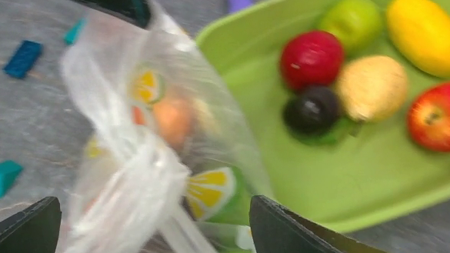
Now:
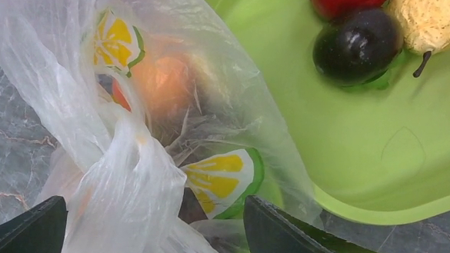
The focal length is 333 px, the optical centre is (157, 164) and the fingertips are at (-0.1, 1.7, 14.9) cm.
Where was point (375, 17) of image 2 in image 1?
[324, 92]
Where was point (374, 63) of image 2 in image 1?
[324, 124]
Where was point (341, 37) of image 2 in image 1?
[301, 103]
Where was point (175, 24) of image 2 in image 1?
[189, 76]
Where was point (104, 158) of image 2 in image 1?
[137, 155]
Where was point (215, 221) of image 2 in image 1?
[204, 223]
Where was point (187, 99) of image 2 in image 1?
[190, 130]
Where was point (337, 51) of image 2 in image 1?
[298, 113]
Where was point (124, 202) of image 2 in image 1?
[146, 186]
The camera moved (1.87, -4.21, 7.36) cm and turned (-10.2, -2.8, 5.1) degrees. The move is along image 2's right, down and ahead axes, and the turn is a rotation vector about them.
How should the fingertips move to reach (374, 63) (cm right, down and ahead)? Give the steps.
Same point in image 1: (324, 124)
Lens distortion: small
Corrected for the turn = (324, 124) rotated by (10.2, 2.8, -5.1) degrees = (345, 43)
Disparity in x = 345 - 374 = -29 px
Pixels from centre = 345 - 157 = 188 px
Depth = (focal length * move right - pixels from centre * move ahead) / disparity = (333 * 1.87 - 188 * 7.36) / (-29) = (622.71 - 1383.68) / (-29) = -760.97 / (-29) = 26.2 cm
Right of the camera ≈ 17.3 cm
Down from the camera ≈ -8.0 cm
Offset = (right, down, depth) - fingertips = (17.3, -8.0, 26.2) - (-0.1, 1.7, 14.9) = (17.4, -9.7, 11.3) cm
If I closed now, would that point be between the fingertips? no
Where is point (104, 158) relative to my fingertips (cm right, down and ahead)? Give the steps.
Same point in image 1: (137, 155)
Lens distortion: small
Corrected for the turn = (137, 155) rotated by (10.2, 2.8, -5.1) degrees = (150, 96)
Disparity in y = 96 - 158 = -62 px
Pixels from centre = 96 - 164 = -68 px
Depth = (focal length * move down - pixels from centre * move ahead) / disparity = (333 * (-4.21) - (-68) * 7.36) / (-62) = (-1401.93 - (-500.48)) / (-62) = -901.45 / (-62) = 14.5 cm
Right of the camera = (x - centre x) * depth / focal length = (104 - 157) * 14.5 / 333 = -2.3 cm
Down from the camera = (y - centre y) * depth / focal length = (158 - 164) * 14.5 / 333 = -0.3 cm
Offset = (right, down, depth) - fingertips = (-2.3, -0.3, 14.5) - (-0.1, 1.7, 14.9) = (-2.2, -2.0, -0.4) cm
If I closed now, would that point be between the fingertips? maybe
